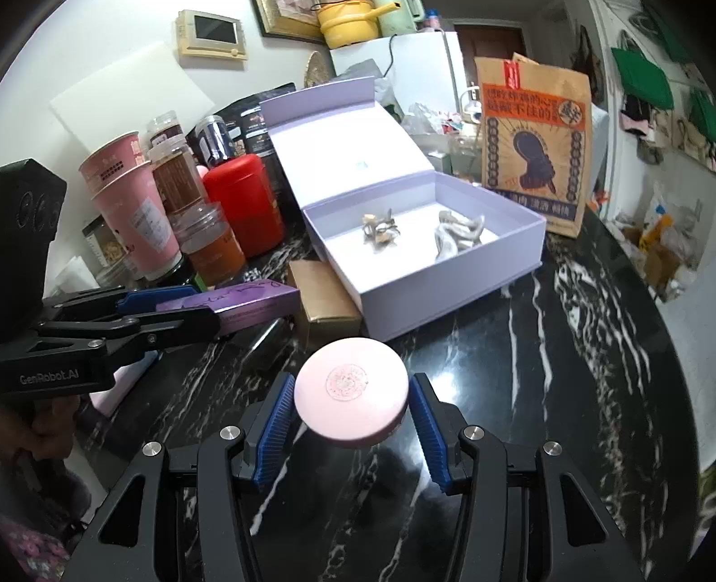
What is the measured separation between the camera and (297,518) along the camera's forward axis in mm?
134

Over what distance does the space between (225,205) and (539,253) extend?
415mm

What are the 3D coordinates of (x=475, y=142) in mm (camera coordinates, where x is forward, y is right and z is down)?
(445, 224, -287)

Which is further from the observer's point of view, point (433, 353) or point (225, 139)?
point (225, 139)

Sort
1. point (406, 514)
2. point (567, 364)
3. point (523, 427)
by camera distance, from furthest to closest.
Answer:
point (567, 364) > point (523, 427) > point (406, 514)

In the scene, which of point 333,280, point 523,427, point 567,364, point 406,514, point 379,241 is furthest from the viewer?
point 379,241

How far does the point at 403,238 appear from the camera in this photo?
1.201 ft

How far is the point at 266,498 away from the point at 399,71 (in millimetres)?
1217

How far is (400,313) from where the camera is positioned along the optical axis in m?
0.228

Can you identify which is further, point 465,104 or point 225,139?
point 465,104

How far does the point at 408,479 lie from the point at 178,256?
34.1cm

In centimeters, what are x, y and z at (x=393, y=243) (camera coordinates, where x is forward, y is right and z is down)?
(35.8, 4.6, -6.2)

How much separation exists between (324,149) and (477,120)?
1.028 feet

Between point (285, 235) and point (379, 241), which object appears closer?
point (379, 241)

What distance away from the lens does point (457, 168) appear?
467 mm

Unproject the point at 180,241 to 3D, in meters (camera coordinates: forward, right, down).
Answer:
(0.307, -0.232, -0.068)

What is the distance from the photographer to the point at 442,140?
0.437m

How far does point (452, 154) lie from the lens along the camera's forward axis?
0.456 m

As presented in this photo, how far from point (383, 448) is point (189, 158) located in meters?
0.401

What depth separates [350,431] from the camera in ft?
0.313

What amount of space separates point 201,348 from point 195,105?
518 mm

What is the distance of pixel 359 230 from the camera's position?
1.332 ft

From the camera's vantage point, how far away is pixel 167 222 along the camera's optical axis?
275mm
